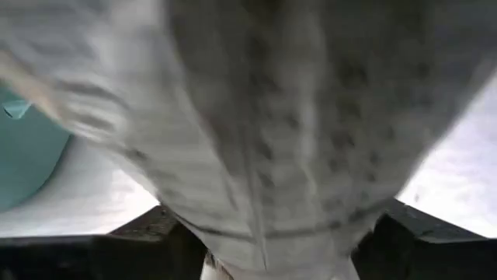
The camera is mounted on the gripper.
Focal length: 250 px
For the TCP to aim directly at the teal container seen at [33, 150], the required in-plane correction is 118 mm to the left and 10 mm up.
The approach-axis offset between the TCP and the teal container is 17 mm.
